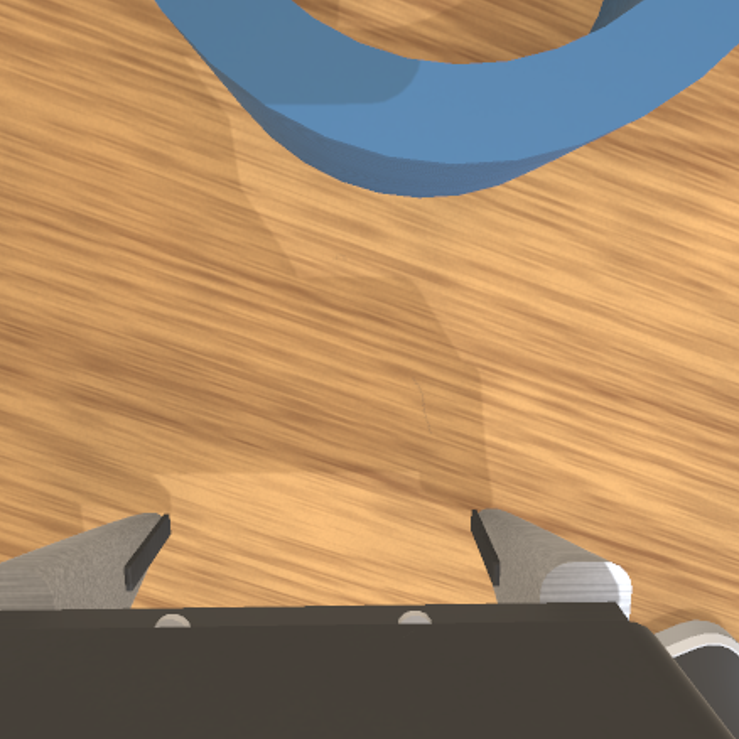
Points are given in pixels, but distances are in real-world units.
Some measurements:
| measured distance the point at x=582, y=485 to the point at x=174, y=292 | 10.6 cm |
| measured depth of the point at x=183, y=309 | 12.7 cm |
| distance camera to the point at x=679, y=387 | 13.2 cm |
| the point at x=399, y=260–the point at x=738, y=76 distance | 8.1 cm |
